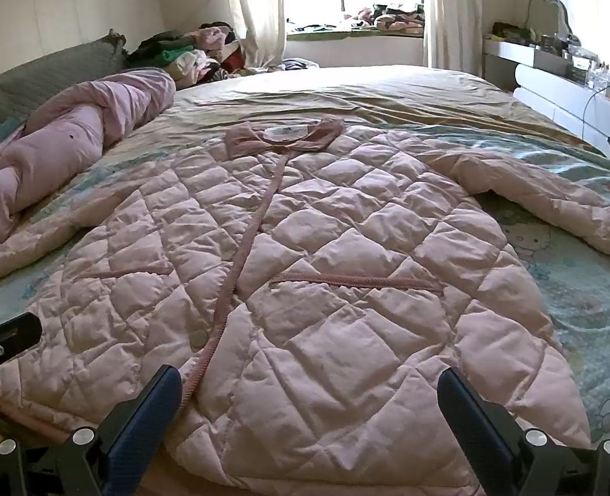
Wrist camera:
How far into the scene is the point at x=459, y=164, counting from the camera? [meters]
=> 0.374
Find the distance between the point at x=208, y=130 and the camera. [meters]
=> 0.817
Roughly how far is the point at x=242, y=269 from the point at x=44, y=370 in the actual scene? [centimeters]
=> 21.7
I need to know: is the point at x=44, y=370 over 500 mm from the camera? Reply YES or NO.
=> NO
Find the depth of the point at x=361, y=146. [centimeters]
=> 52.0
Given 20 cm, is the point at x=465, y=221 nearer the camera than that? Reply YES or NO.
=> NO
